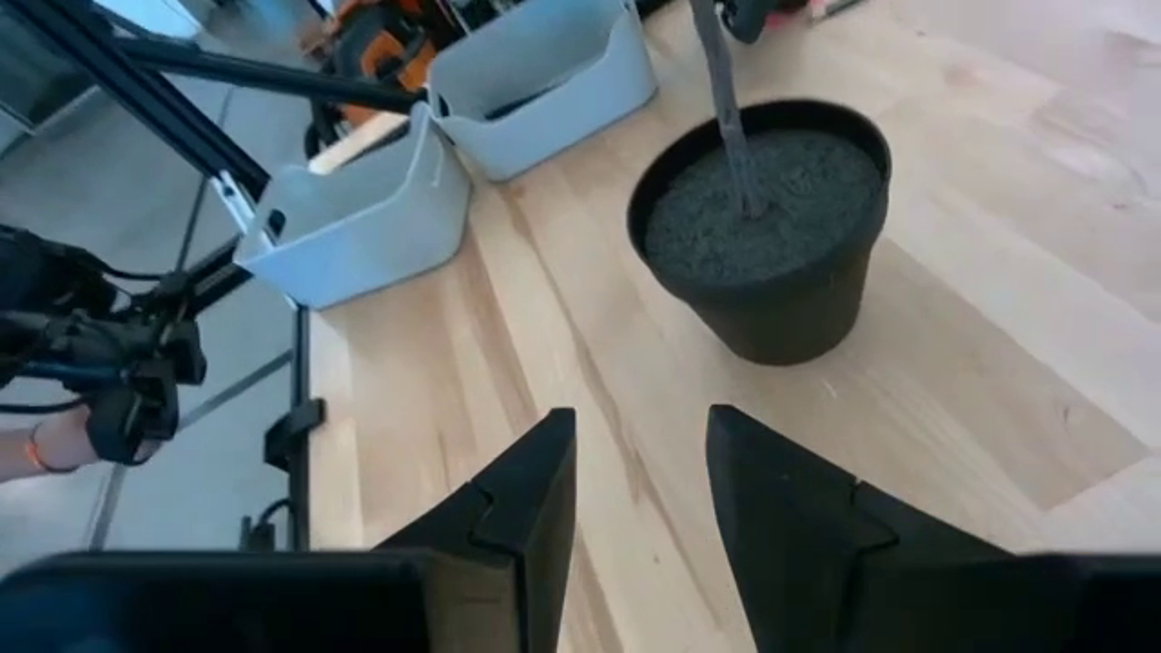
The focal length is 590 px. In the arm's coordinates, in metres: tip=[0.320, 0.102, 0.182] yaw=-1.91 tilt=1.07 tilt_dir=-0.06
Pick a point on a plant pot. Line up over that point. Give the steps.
Plant pot: pixel (762, 229)
Where the gripper would land: (814, 620)
Gap right in the image: about 0.024 m, ignoring height (the point only appears left of the landing spot because of the viewpoint)
Gap up in the image: about 0.152 m
Image right, in the arm's axes = (cos(yaw), sin(yaw)) = (cos(-1.91), sin(-1.91)) = (-0.333, -0.943)
Image up, in the arm's axes = (-sin(yaw), cos(yaw)) = (0.943, -0.333)
Move = gap right * image right + gap up * image up = 0.024 * (-0.333, -0.943) + 0.152 * (0.943, -0.333) = (0.135, -0.073) m
Goal = tip + move = (0.320, 0.102) + (0.135, -0.073) = (0.455, 0.029) m
Length of the move = sqrt(0.135^2 + (-0.073)^2) = 0.153 m
Lined up to begin with (within 0.02 m)? 0.153 >= 0.02, so no
